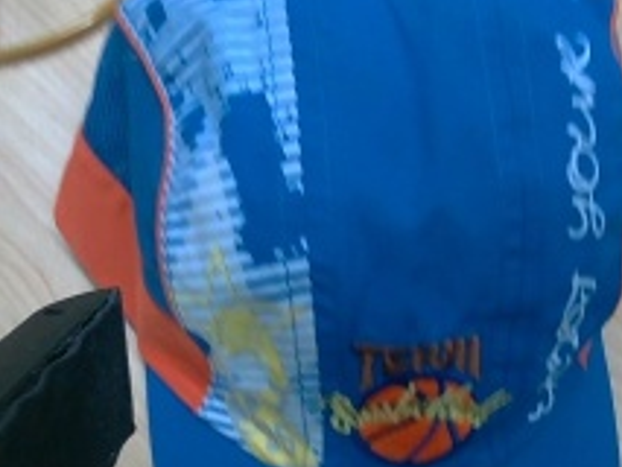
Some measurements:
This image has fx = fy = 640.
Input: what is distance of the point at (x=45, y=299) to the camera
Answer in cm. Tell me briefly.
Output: 22.4 cm from the camera.
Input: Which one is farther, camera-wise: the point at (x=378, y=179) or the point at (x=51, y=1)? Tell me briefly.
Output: The point at (x=51, y=1) sits farther back.
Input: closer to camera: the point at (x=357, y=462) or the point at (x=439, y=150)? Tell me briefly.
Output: The point at (x=439, y=150) is in front.
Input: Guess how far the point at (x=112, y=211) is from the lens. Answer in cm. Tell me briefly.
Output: Estimated at 20.7 cm.
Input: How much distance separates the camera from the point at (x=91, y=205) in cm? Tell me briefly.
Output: Around 21.2 cm.
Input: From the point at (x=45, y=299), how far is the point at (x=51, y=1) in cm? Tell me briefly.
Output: I'd say 12.9 cm.
